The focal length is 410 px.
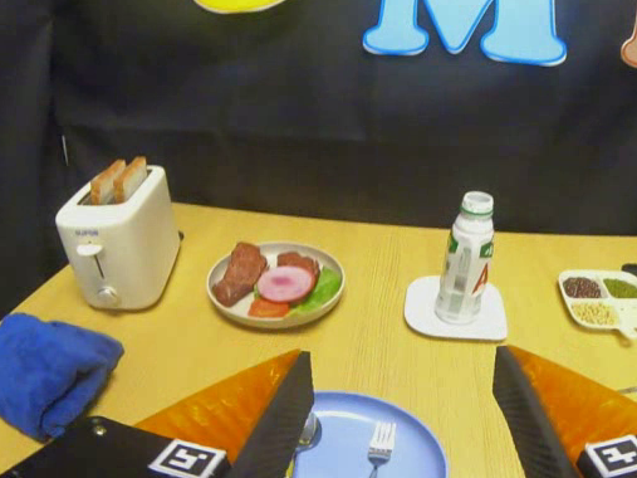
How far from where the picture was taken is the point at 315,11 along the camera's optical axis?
513 millimetres

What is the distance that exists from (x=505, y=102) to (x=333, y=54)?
0.269 meters

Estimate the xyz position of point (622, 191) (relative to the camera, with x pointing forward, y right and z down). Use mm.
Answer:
(551, 504, -79)

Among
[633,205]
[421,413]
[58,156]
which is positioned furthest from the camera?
[58,156]

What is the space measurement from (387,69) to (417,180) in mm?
204

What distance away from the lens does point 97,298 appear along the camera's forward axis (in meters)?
0.475

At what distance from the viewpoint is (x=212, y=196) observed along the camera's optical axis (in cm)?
73.3

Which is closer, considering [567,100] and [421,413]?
[421,413]

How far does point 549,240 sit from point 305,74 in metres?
0.505

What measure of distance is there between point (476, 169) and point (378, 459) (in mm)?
494

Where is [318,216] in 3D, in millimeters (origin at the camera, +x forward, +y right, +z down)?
(708, -1, -43)

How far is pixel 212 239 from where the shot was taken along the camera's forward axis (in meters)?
0.658

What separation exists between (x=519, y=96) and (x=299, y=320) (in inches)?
18.43

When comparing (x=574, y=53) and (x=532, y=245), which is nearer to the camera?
(x=574, y=53)

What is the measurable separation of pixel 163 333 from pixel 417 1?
1.974 ft

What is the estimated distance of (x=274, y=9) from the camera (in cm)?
52.6

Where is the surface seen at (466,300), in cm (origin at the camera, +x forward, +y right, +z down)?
(43.1, 16.0, 8.1)

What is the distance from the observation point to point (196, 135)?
672mm

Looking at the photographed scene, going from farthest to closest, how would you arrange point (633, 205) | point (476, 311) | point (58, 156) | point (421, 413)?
1. point (58, 156)
2. point (633, 205)
3. point (476, 311)
4. point (421, 413)

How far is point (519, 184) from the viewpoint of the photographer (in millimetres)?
593

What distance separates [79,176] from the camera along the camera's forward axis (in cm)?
78.3

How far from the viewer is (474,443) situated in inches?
12.45

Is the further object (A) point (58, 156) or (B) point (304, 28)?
(A) point (58, 156)
